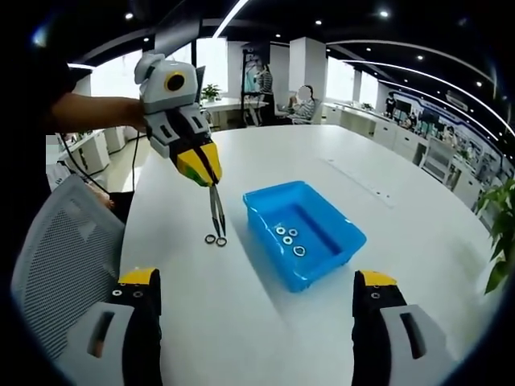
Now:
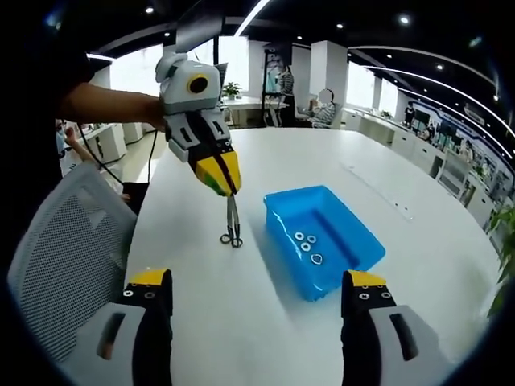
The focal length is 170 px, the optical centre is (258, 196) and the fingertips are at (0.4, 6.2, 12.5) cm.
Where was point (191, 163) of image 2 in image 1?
[173, 158]
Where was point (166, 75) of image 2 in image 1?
[144, 76]
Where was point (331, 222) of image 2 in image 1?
[312, 215]
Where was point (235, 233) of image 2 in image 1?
[220, 224]
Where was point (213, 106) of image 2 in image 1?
[191, 102]
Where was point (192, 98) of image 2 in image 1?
[170, 96]
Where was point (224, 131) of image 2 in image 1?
[202, 125]
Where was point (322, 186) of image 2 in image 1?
[300, 181]
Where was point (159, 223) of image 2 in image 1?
[147, 231]
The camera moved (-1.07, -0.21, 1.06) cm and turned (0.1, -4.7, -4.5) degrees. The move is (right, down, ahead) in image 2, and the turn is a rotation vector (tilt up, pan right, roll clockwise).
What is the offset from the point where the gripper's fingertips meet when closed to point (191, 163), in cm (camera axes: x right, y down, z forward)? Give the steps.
Same point in image 1: (173, 158)
Lens distortion: too large to triangulate
Estimated depth ≈ 17.9 cm
Right of the camera ≈ -7.5 cm
Down from the camera ≈ -3.7 cm
Offset = (right, down, depth) - fingertips = (-7.5, -3.7, 17.9) - (0.4, 6.2, 12.5) = (-7.9, -9.9, 5.4) cm
Is that point where the fingertips would close? no
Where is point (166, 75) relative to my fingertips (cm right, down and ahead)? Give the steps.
Same point in image 1: (144, 76)
Lens distortion: too large to triangulate
Estimated depth ≈ 15.1 cm
Right of the camera ≈ -11.7 cm
Down from the camera ≈ -15.4 cm
Offset = (right, down, depth) - fingertips = (-11.7, -15.4, 15.1) - (0.4, 6.2, 12.5) = (-12.1, -21.6, 2.6) cm
Is that point where the fingertips would close? no
